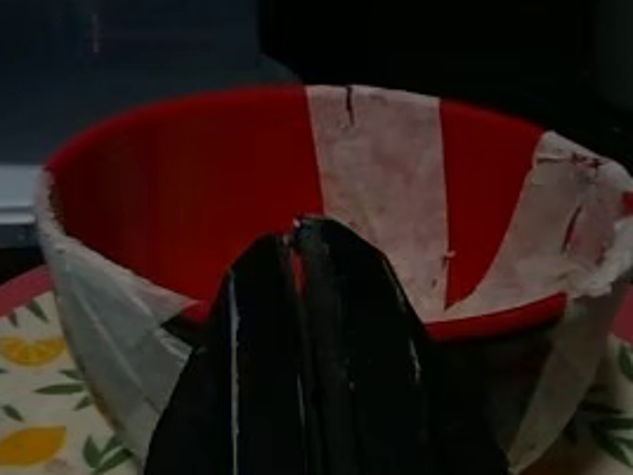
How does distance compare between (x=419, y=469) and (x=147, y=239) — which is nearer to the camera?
(x=419, y=469)

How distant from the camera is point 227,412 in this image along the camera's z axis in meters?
0.079

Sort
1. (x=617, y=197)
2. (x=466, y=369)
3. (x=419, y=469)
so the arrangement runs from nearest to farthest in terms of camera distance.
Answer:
1. (x=419, y=469)
2. (x=466, y=369)
3. (x=617, y=197)

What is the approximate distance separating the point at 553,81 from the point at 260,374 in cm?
45.2

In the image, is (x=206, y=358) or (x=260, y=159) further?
(x=260, y=159)

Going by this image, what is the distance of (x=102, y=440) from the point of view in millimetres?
227

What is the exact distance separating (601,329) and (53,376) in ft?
0.454

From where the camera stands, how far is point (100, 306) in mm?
165

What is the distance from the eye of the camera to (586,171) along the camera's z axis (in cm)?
21.7

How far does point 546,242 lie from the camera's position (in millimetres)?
229

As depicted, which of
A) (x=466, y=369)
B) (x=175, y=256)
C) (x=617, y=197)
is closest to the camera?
(x=466, y=369)

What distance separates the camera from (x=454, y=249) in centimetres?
25.5

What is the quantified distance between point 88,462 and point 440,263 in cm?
10.1

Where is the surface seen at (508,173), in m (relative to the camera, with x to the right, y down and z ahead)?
(0.047, -0.016, 0.240)

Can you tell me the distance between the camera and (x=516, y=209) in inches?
9.42

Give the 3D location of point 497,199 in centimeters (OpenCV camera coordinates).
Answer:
(4.4, -1.0, 24.4)

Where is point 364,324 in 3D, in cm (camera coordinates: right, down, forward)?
(0.4, 0.7, 8.6)

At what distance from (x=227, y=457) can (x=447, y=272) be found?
0.185 m

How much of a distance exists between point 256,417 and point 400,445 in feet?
0.037

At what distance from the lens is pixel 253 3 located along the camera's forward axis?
1.560 feet

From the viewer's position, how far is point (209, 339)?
0.091m

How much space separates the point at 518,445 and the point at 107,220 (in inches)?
4.14
